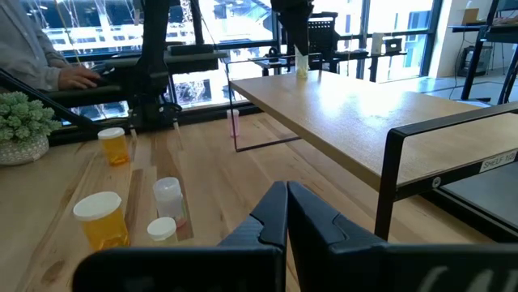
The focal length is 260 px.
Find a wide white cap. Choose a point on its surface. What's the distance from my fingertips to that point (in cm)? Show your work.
Where the fingertips would meet: at (290, 191), depth ≈ 10.9 cm
Wide white cap: at (166, 186), depth ≈ 32.4 cm
Ahead = object depth − fingertip depth = 32.4 − 10.9 = 21.5 cm
Right of the fingertips ≈ -13.3 cm
Down from the fingertips ≈ 3.1 cm
Distance = √(ahead² + right² + down²) = √(21.5² + (-13.3)² + 3.1²) = 25.5 cm
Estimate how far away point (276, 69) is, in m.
2.565
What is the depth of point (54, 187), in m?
0.451
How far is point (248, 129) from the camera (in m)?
0.670
